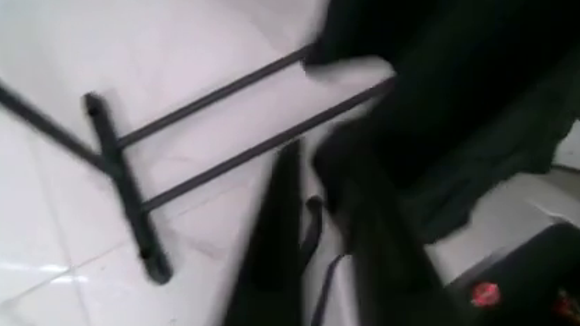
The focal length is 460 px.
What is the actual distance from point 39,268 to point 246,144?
43.8 centimetres

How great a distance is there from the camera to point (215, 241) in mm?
812

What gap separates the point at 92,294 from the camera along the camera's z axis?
793 millimetres

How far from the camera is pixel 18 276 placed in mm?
810

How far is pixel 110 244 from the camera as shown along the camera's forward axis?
823 mm

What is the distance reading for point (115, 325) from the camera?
2.538 feet

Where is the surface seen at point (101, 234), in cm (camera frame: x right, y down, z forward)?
(-34.8, 13.2, 83.1)

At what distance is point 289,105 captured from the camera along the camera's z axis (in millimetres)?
892

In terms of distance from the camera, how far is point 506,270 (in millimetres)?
515

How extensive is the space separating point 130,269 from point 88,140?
0.281 meters

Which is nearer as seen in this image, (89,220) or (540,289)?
(540,289)

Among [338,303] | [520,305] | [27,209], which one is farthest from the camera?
[27,209]

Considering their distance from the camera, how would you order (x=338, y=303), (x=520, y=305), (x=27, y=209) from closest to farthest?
1. (x=520, y=305)
2. (x=338, y=303)
3. (x=27, y=209)

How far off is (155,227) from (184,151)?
0.156m

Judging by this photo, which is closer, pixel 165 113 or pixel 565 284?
pixel 565 284

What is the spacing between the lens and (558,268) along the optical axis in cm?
51.4

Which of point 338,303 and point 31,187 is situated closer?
point 338,303

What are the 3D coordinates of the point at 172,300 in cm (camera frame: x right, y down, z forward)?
(-20.4, 23.7, 78.2)

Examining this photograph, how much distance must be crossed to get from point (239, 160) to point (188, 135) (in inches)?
4.56

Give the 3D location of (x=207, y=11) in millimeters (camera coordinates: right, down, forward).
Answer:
(-180, -327, 977)

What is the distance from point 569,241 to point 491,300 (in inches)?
4.72

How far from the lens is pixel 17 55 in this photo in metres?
0.964

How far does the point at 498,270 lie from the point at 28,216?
0.800 m
